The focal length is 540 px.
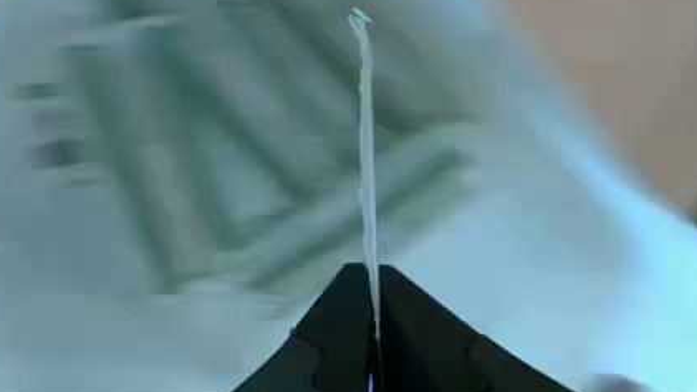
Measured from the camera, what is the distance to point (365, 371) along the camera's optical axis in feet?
0.213

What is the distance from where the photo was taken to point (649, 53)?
0.207 meters

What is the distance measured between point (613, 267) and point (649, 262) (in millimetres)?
18

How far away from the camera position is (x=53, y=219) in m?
0.166

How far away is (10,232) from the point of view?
16.3 cm

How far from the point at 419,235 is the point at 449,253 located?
0.014 metres

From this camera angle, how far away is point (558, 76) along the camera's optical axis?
20.0cm

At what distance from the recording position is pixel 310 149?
0.180 m

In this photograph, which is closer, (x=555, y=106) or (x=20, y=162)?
(x=20, y=162)

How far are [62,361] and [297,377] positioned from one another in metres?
0.148

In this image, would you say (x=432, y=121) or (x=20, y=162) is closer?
(x=20, y=162)

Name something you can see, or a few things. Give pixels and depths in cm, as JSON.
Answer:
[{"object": "bin", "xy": [240, 161], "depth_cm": 17.5}, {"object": "thin pale packet", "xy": [363, 146], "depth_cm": 18.5}]

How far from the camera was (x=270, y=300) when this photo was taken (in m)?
0.188

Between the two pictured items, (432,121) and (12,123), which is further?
(432,121)

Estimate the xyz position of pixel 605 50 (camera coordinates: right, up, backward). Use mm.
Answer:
(95, 54, -202)

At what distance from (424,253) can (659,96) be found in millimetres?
112

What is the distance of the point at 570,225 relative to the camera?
21.5 cm

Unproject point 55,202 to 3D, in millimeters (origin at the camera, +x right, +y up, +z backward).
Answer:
(-93, -2, -165)
